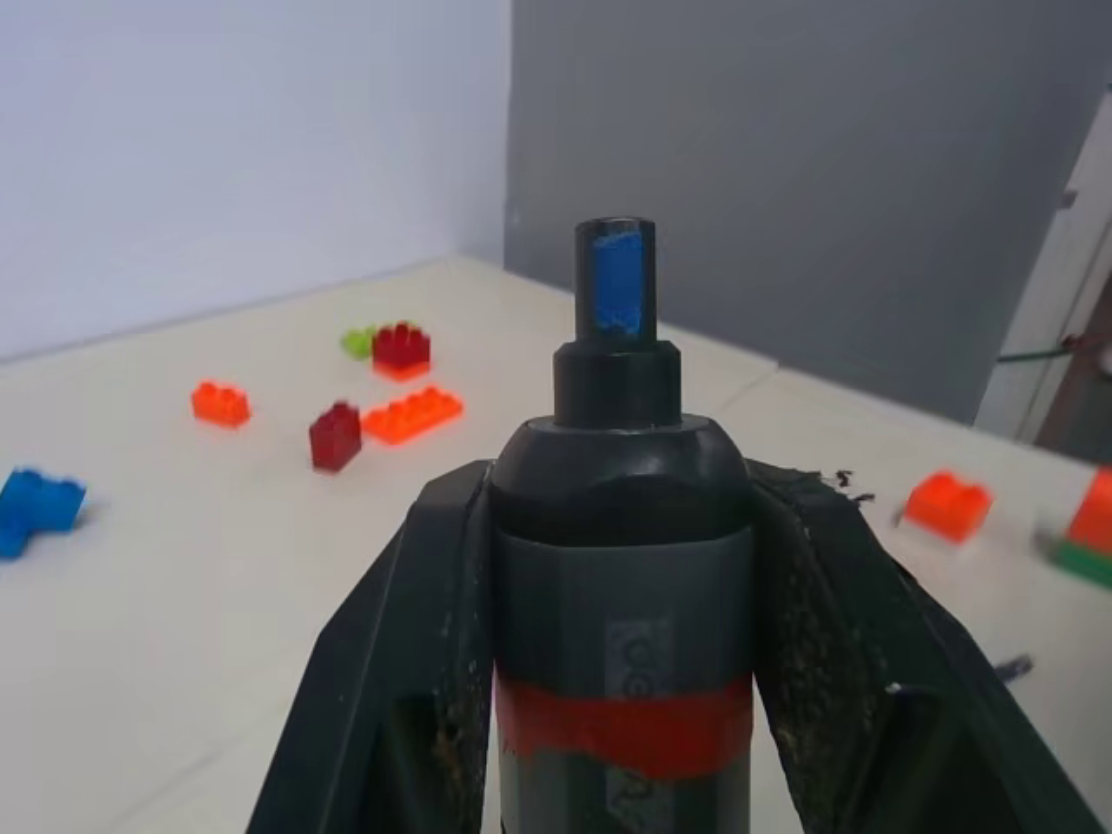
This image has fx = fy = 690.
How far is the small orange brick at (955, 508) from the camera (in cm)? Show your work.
Real size ≈ 3.8 cm
Endpoints: (916, 488), (982, 522)
Size in the image = √((982 − 916)² + (522 − 488)²) = 74 px
Distance = focal length × real size ÷ size in the image = 690 × 3.8 ÷ 74 = 35.4 cm
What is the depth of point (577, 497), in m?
0.077
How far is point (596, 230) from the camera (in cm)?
8.3
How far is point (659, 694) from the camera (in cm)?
7.8
